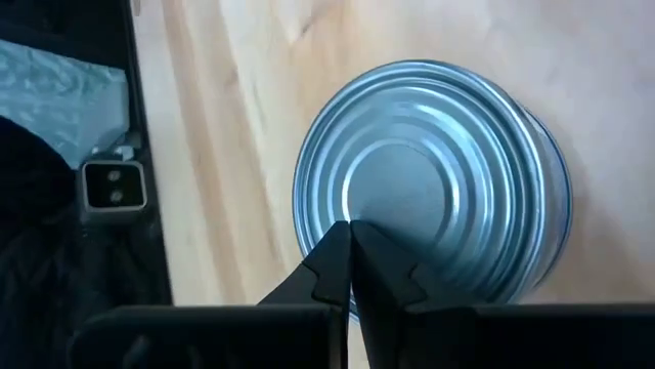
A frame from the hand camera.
Q: How far is the spot at pixel 477,246 from where the picture was taken?
A: 9.1cm or so.
Q: How far is the spot at pixel 451,138 from where the picture was taken?
A: 9.7cm or so.
Q: How far is the spot at pixel 353,172 from where the picture was taken?
A: 11.3cm or so.
Q: How far is the spot at pixel 437,145 from where the picture was taken?
A: 9.9cm or so.
Q: How far is the spot at pixel 385,308 from where the picture was taken?
A: 6.9cm or so.
Q: How far is the spot at pixel 363,172 from where the picture was taken?
A: 11.1cm or so.
